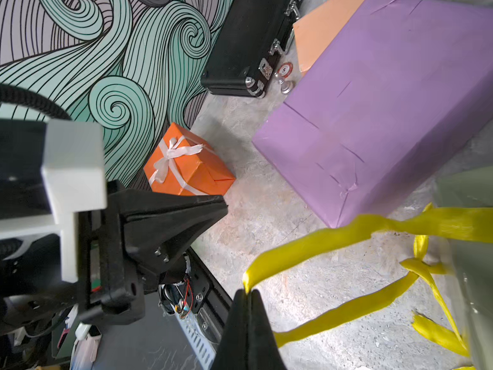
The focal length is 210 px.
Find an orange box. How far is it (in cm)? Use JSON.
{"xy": [198, 173], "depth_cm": 42.1}
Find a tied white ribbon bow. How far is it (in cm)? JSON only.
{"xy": [164, 165], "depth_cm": 47.0}
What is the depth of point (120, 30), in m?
0.524
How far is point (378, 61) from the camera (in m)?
0.242
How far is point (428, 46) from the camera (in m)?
0.218
